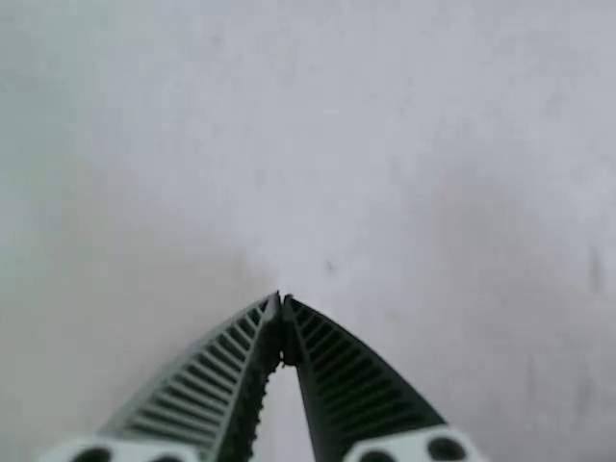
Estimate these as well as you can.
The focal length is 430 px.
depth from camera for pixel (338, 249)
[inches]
5.9 inches
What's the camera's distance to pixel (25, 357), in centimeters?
14.9 centimeters
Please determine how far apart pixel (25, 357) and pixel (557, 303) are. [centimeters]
18.0 centimeters
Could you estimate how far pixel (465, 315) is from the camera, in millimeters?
144 millimeters
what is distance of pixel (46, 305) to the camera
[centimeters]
15.1 centimeters
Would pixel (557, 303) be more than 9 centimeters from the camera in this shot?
yes
